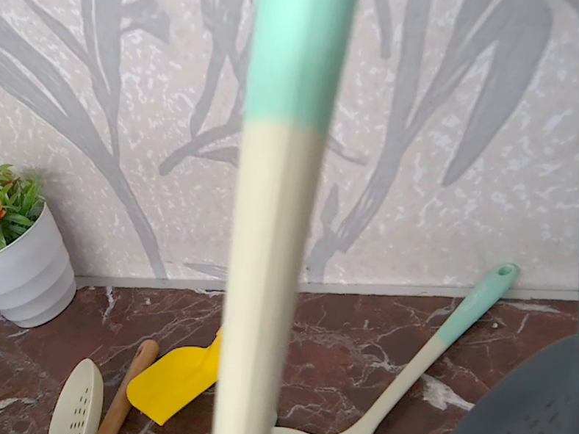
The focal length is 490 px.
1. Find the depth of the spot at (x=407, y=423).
378 millimetres.
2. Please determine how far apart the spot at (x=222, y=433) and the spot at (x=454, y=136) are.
403 millimetres.
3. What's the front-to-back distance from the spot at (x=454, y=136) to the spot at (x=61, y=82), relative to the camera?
65 millimetres.
